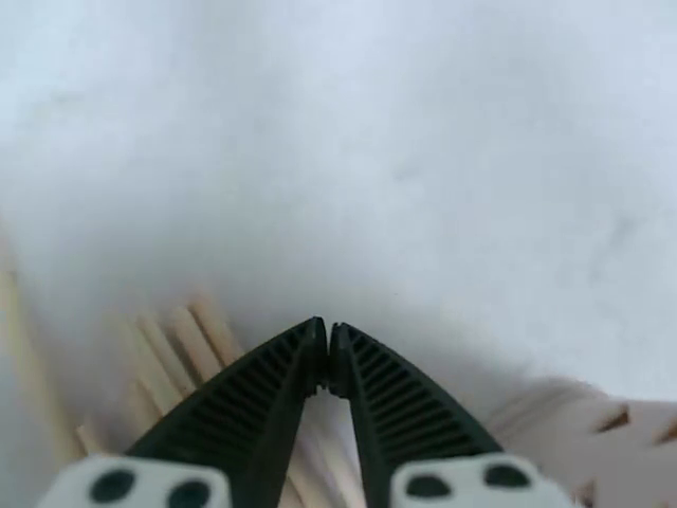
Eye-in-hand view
Prompt: Is the camera closer to the spot at pixel <637, 124> than to the spot at pixel <116, 285>? Write 1 for yes and 0 for no.
Response: 0

Prompt: The spot at pixel <116, 285> to the loose chopsticks at pixel <181, 350>, how far?
Response: 0.9 inches.

Prompt: From the camera, how far is the loose chopsticks at pixel <181, 350>?
Response: 4.8 inches.

Prompt: closer to camera: the spot at pixel <546, 173> or the spot at pixel <307, 449>?
Response: The spot at pixel <307, 449>.

Prompt: At what distance from the camera does the spot at pixel <176, 145> appear?
Response: 5.3 inches.

Prompt: From this vantage point, how far off is the spot at pixel <21, 112>?
Response: 5.0 inches.

